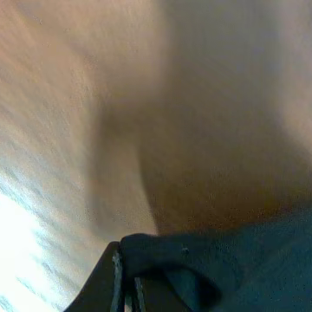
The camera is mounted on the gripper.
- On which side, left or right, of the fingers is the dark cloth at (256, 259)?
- I'm going with right.
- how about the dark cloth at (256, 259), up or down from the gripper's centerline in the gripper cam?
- Down from the camera's view.
